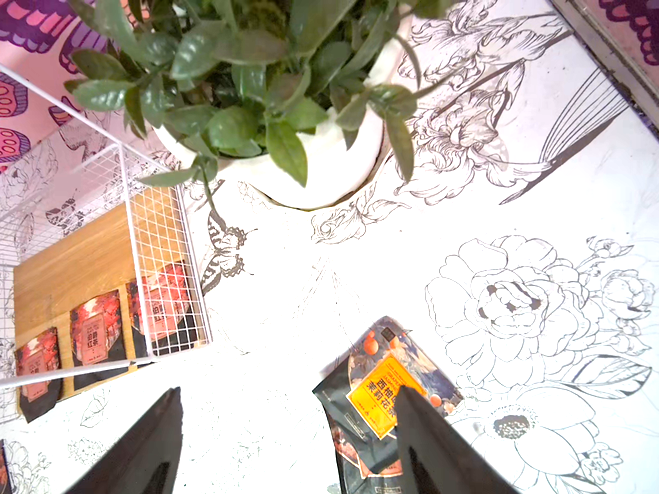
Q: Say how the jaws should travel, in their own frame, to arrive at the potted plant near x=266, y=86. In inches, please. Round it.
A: left: 0 inches, then up: 4 inches, then forward: 2 inches
